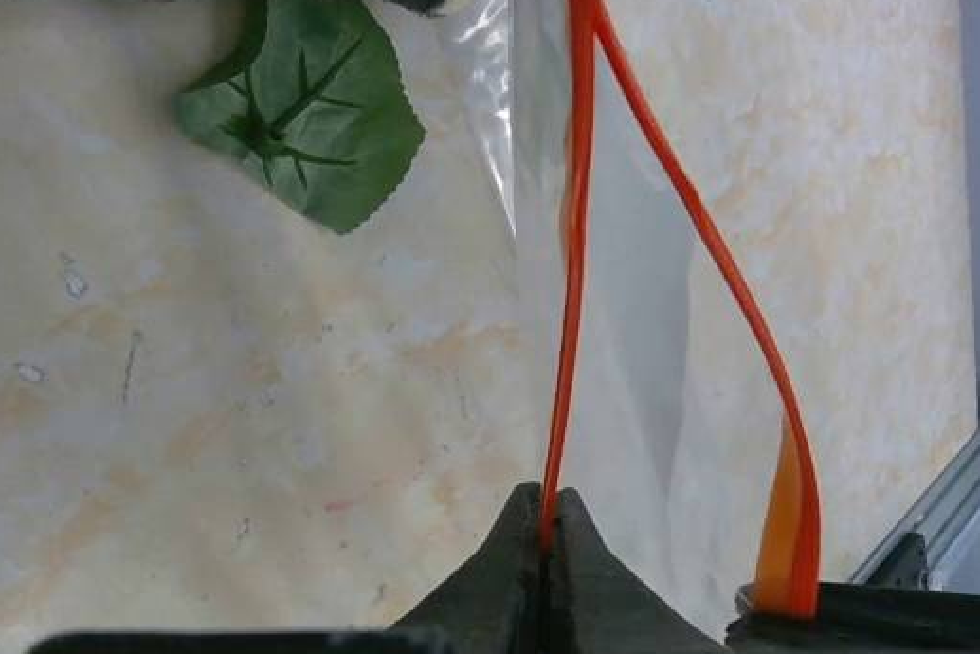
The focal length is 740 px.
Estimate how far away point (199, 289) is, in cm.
20.0
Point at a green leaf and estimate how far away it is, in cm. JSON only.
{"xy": [304, 99], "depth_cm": 20.9}
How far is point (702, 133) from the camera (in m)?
0.34
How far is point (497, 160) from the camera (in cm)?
26.3
